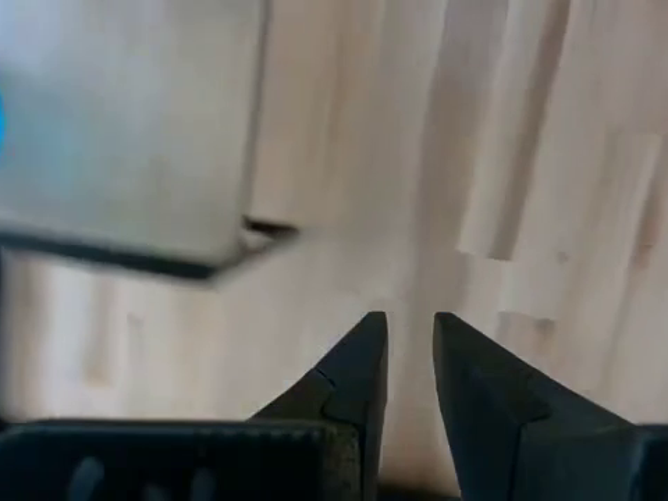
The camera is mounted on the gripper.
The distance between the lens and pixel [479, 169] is 334 millimetres.
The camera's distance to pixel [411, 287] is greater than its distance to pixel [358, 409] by 292 millimetres.
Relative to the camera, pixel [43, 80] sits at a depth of 215 millimetres.
